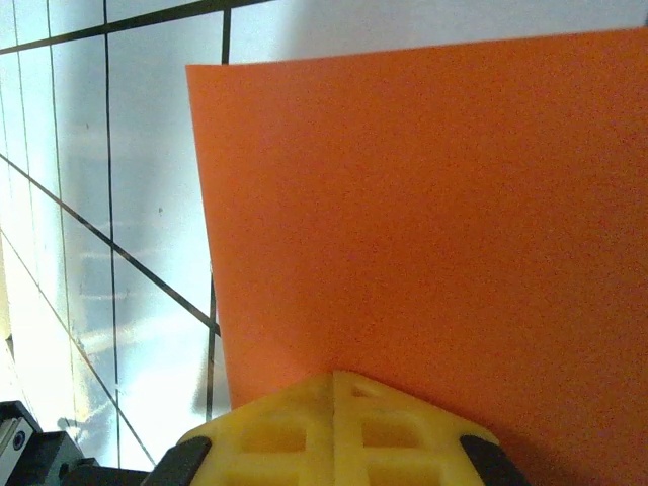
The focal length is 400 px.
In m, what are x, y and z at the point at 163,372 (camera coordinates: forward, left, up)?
(0.175, 0.070, -0.055)

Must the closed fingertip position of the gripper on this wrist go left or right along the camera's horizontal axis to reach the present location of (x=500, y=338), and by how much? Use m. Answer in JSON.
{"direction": "right", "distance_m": 0.027}

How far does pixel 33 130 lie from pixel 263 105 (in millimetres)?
299

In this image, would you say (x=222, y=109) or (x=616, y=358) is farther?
(x=222, y=109)

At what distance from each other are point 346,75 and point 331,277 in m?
0.04

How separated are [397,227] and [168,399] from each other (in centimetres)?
14.7

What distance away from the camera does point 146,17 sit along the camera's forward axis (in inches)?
5.76

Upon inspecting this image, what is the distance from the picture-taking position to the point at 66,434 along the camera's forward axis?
14.9 centimetres

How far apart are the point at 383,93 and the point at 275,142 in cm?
2.9

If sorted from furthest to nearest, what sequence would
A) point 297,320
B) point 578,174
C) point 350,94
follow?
point 297,320 → point 350,94 → point 578,174

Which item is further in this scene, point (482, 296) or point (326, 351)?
point (326, 351)

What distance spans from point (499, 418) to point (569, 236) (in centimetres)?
3.4

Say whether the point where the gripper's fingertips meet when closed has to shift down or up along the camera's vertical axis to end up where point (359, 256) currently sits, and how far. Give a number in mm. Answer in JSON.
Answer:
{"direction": "up", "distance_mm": 32}

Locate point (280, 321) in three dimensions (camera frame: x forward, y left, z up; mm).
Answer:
(102, 11, -19)

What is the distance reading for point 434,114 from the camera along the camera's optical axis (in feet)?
0.22

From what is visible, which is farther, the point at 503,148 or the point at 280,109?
the point at 280,109

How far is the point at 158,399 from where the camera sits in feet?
0.60

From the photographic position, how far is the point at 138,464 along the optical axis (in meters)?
0.22

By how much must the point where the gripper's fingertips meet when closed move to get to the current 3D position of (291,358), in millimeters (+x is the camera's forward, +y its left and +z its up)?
(9, 10, 6)

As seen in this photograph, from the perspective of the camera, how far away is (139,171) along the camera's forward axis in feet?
0.55

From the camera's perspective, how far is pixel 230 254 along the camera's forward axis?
0.364ft

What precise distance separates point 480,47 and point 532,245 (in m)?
0.03

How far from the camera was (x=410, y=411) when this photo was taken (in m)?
0.07

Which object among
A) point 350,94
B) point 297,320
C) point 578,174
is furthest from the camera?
point 297,320

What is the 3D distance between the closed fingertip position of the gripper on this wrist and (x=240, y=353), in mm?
36

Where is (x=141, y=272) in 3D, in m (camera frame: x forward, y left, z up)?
(0.179, 0.082, -0.011)

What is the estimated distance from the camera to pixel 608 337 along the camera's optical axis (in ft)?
0.18
